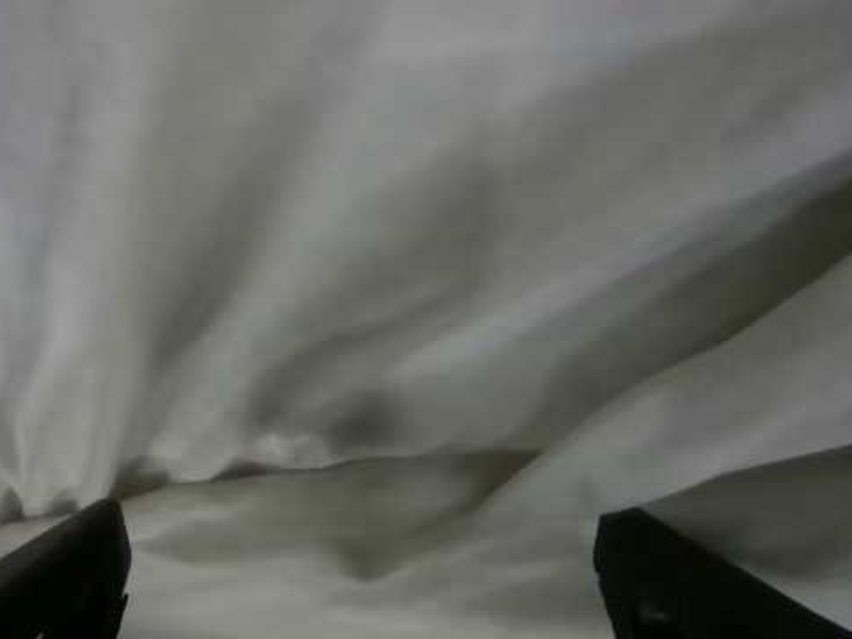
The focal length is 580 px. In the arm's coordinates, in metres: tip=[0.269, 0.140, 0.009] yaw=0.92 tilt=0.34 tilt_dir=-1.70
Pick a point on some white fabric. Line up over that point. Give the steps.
White fabric: at (489, 258)
Going straight down, the gripper lands at: (403, 447)
Error right in the picture: about 0.011 m
Error up in the picture: about 0.043 m
Picture right, in the arm's axes = (cos(yaw), sin(yaw)) = (cos(0.92), sin(0.92)) = (0.606, 0.796)
Picture up, in the arm's axes = (-sin(yaw), cos(yaw)) = (-0.796, 0.606)
Move = error right * picture right + error up * picture up = 0.011 * (0.606, 0.796) + 0.043 * (-0.796, 0.606) = (-0.028, 0.035) m
Goal = tip + move = (0.269, 0.140) + (-0.028, 0.035) = (0.241, 0.175) m
Length of the move = sqrt((-0.028)^2 + 0.035^2) = 0.045 m
Lined up before the move (within 0.02 m)? 0.045 >= 0.02, so no
